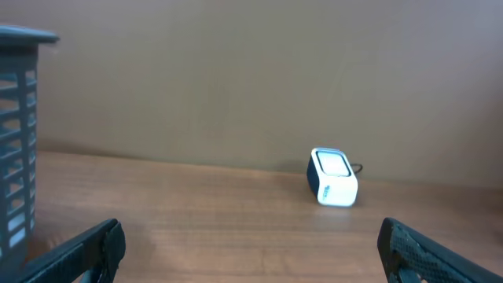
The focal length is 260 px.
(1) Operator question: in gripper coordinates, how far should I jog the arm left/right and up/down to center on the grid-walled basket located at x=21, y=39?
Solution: Left: 8.4 in, then up: 2.1 in.
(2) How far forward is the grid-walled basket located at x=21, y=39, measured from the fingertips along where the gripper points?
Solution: Approx. 7.2 in.
